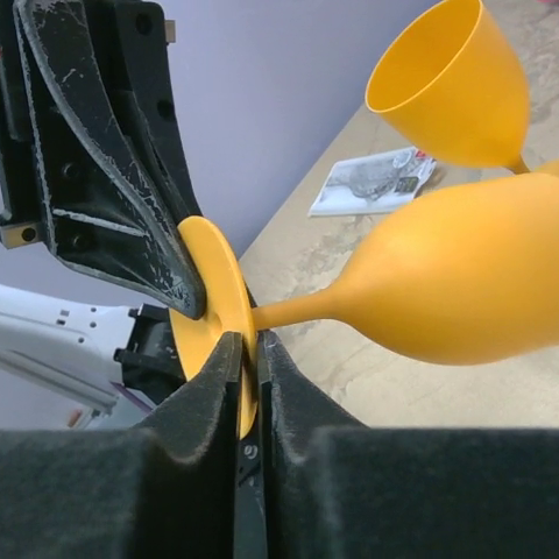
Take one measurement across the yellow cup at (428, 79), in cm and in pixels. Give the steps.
Physical span: about 9.6 cm
Edge pixels: (373, 74), (527, 88)
Span in pixels = sqrt((527 - 373)^2 + (88 - 74)^2) = 155 px
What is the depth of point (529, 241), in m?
0.169
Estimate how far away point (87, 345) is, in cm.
47.2
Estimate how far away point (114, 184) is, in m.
0.192
